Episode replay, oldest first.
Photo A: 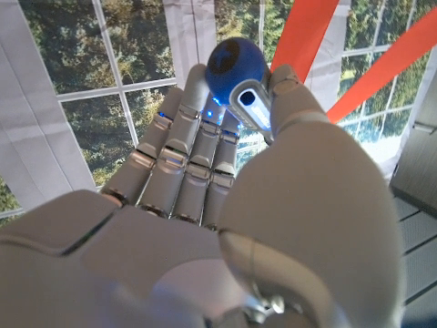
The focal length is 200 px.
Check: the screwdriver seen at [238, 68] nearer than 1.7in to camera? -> nope
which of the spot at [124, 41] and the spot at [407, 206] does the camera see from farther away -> The spot at [407, 206] is further away.
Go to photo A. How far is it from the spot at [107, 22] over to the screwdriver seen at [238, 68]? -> About 16in apart.
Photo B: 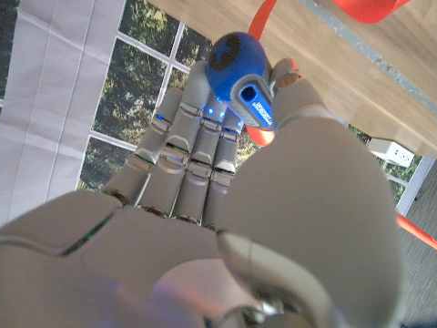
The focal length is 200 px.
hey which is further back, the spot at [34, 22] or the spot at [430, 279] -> It would be the spot at [430, 279].
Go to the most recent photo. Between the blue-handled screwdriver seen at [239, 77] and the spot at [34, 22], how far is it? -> 19in or so.
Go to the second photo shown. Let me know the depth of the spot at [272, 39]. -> 15in.
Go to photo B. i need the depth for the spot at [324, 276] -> Close to 2in.
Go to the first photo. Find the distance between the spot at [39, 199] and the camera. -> Looks like 18in.
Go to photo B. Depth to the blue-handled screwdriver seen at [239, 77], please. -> Close to 4in.
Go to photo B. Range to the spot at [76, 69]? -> Maybe 16in.
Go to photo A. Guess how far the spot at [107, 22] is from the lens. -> Maybe 15in.
